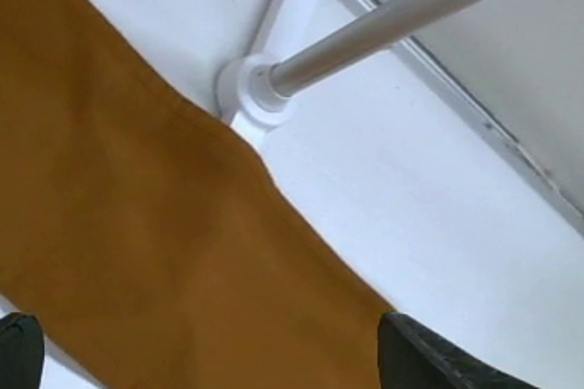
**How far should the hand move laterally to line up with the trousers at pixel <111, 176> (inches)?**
2.9 left

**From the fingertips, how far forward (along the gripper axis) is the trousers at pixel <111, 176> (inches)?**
9.4

